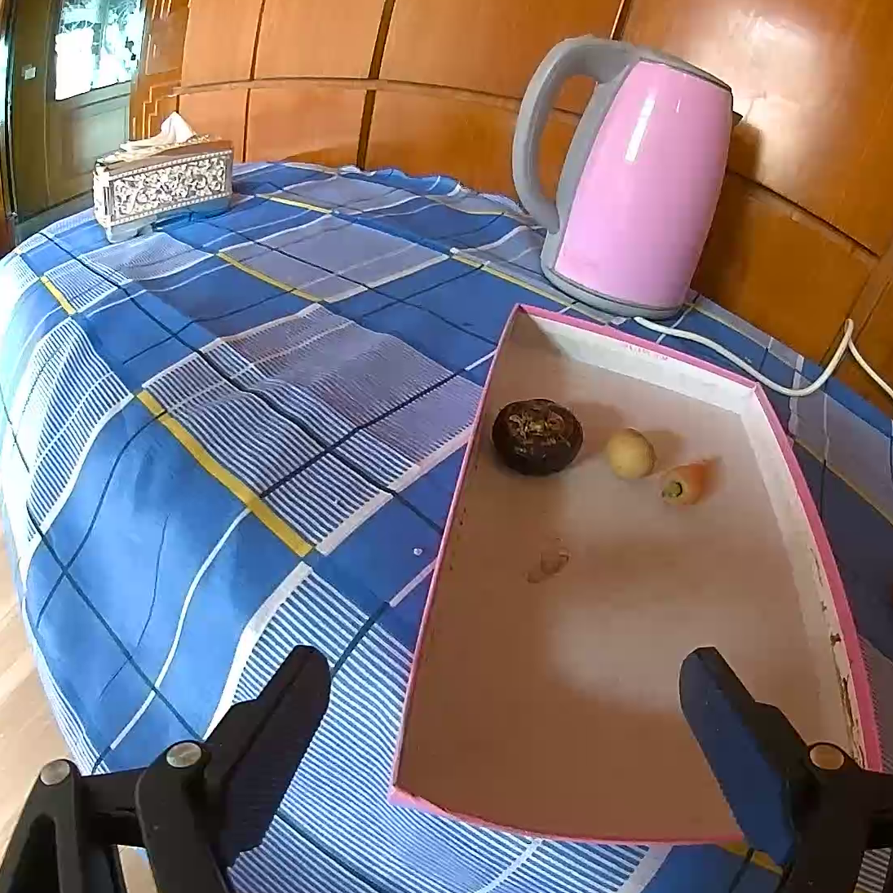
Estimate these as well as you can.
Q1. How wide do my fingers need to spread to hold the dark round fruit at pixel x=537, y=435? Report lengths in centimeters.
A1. Around 4.4 cm

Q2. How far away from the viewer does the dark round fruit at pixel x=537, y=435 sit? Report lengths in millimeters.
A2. Around 230 mm

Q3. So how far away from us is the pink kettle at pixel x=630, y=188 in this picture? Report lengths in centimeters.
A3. Around 33.0 cm

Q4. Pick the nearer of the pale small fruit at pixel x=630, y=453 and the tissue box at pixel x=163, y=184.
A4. The pale small fruit

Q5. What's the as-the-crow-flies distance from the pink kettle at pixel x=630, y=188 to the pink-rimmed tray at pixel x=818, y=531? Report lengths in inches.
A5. Around 11.5 in

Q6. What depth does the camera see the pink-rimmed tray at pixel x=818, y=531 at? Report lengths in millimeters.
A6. Around 226 mm

